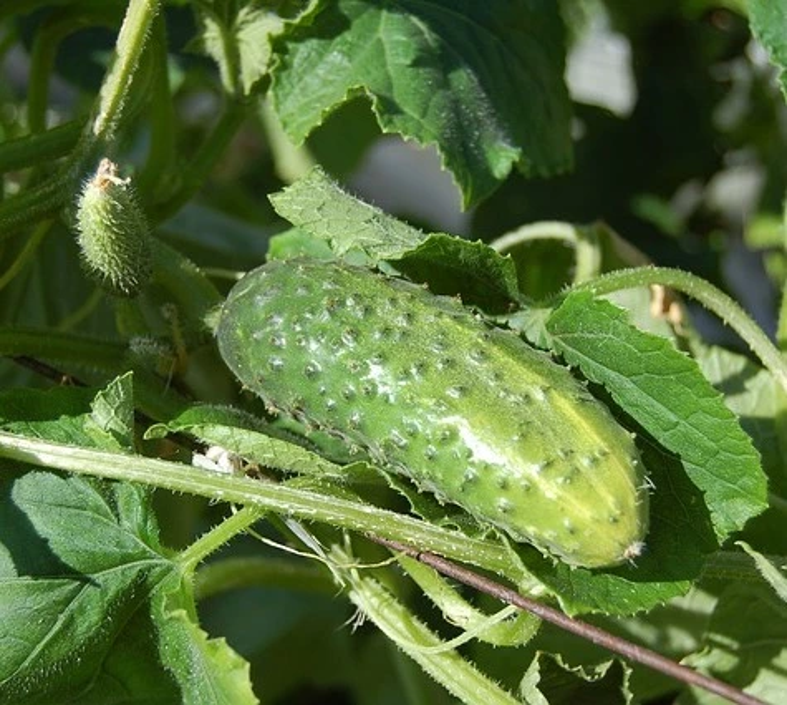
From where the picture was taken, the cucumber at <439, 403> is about 18.8 in away.
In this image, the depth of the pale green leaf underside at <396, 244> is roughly 20.0 in.
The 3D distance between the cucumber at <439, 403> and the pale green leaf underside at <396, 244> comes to 2.0 in.
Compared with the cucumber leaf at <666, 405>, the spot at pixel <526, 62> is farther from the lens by 4.2 in.
